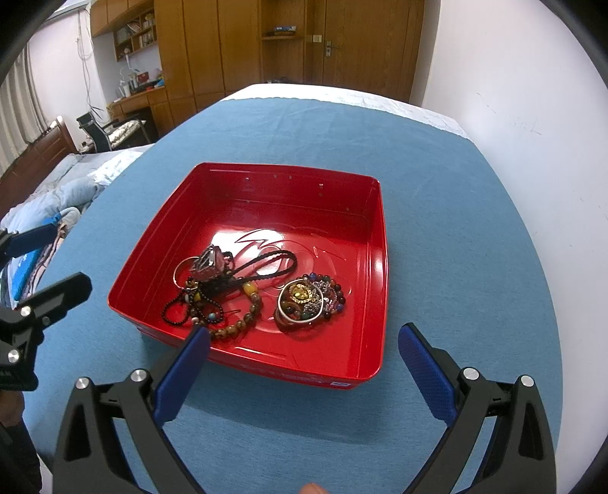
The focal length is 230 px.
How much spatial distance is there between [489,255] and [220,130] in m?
0.65

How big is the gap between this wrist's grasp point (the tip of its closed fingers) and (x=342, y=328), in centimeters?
11.0

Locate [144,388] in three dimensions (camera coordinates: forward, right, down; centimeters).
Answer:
(5.7, -5.4, 4.4)

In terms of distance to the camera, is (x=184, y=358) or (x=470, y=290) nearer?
(x=184, y=358)

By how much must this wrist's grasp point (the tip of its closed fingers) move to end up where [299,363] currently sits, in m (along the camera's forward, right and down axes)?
(0.076, -0.006, 0.062)

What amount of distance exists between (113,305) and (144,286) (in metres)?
0.05

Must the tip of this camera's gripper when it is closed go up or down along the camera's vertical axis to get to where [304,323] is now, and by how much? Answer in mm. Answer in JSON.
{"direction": "down", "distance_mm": 26}

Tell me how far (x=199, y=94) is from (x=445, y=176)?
2308 mm

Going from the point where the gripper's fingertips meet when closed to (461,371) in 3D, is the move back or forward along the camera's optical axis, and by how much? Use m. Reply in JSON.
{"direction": "back", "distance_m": 0.066}

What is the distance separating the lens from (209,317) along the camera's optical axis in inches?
8.79

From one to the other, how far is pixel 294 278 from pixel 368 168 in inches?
10.75

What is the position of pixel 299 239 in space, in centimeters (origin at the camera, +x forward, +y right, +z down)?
(29.3, -0.6, -2.4)

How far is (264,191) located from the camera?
0.31 m

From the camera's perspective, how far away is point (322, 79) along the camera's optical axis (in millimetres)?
1898

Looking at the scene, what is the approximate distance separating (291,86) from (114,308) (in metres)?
1.07

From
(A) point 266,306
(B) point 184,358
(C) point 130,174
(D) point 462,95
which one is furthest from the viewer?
(D) point 462,95

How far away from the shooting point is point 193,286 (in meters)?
0.24

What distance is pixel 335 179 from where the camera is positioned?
0.916ft

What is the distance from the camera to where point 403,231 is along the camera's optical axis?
0.31 metres

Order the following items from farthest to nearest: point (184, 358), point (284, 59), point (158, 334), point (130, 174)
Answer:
1. point (284, 59)
2. point (130, 174)
3. point (158, 334)
4. point (184, 358)

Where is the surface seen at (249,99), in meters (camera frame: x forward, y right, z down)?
(0.689, -0.200, -0.584)

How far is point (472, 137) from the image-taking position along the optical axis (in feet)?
2.25

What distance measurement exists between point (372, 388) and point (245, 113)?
727 millimetres

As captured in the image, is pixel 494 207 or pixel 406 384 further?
pixel 494 207

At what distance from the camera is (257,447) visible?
0.15 m

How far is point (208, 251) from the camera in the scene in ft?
0.78

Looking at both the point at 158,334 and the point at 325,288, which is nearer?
the point at 158,334
